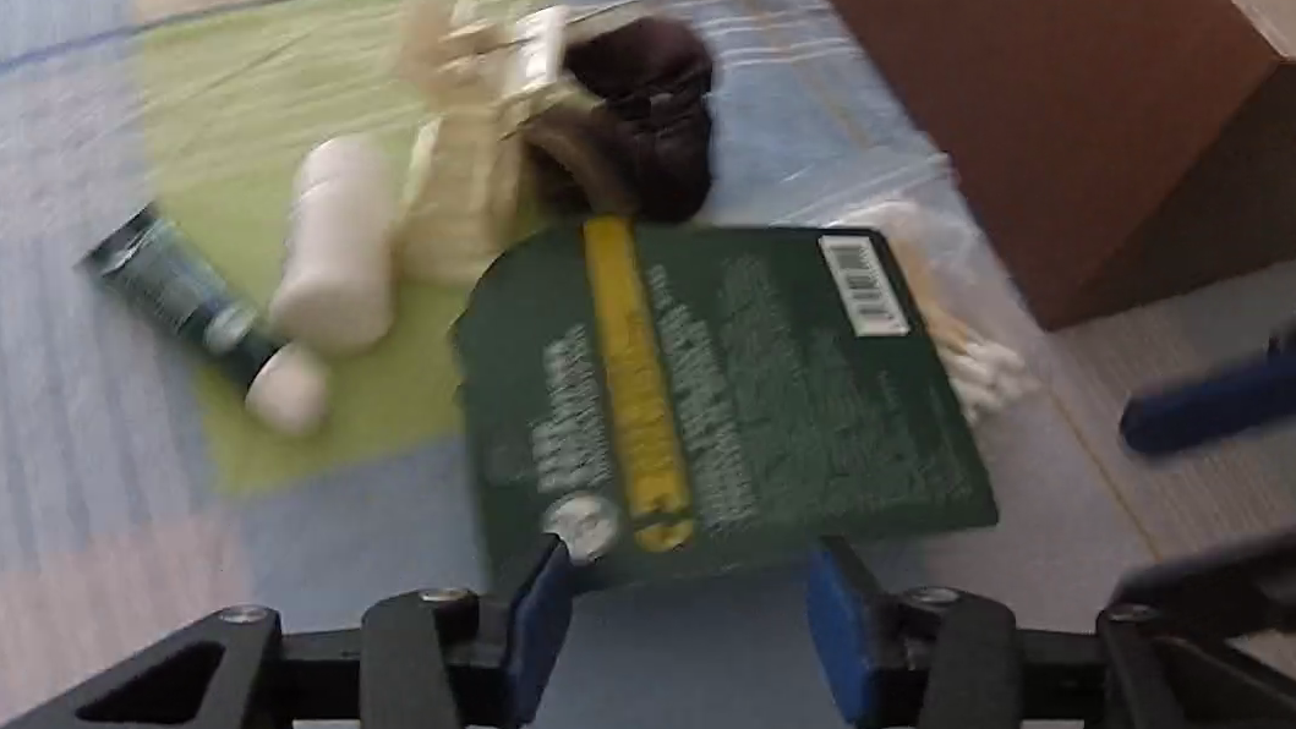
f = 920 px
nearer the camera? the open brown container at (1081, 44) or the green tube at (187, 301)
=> the green tube
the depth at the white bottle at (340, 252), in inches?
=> approximately 7.6 inches
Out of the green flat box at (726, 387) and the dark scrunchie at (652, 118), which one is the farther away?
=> the dark scrunchie
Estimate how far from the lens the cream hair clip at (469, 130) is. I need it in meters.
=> approximately 0.208 meters
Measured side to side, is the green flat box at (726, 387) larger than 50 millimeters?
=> yes
